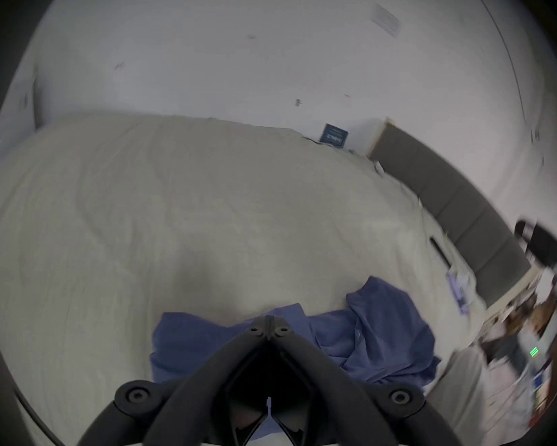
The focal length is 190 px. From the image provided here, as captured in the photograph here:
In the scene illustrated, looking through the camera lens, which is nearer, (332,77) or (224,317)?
(224,317)

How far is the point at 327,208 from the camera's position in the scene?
0.469 meters

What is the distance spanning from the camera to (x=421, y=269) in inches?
17.61

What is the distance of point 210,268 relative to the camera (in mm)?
247

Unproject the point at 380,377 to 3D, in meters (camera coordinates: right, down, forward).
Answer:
(0.132, 0.192, 0.167)

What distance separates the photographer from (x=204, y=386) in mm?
45

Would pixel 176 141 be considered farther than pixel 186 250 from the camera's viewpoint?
Yes

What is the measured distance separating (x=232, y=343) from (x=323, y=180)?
1.889 ft

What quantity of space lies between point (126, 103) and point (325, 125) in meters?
1.138

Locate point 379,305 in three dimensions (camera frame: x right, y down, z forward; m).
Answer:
(0.155, 0.122, 0.247)

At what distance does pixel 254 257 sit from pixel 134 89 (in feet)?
3.445

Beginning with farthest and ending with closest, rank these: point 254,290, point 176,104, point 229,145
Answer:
1. point 176,104
2. point 229,145
3. point 254,290

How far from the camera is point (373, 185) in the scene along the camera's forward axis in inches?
29.43

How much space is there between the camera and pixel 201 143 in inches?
20.73

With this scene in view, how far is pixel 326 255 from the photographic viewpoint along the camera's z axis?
0.352 m

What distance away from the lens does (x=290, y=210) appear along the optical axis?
0.411 m

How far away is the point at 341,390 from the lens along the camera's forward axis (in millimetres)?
45

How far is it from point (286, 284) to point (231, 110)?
3.085ft

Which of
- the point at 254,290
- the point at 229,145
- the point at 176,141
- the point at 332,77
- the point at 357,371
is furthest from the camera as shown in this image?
the point at 332,77

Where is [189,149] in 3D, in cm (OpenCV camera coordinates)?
(-24.3, -20.8, 47.2)

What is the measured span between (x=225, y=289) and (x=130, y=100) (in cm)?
107.5

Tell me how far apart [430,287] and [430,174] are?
642 millimetres

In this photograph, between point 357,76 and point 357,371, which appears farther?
point 357,76
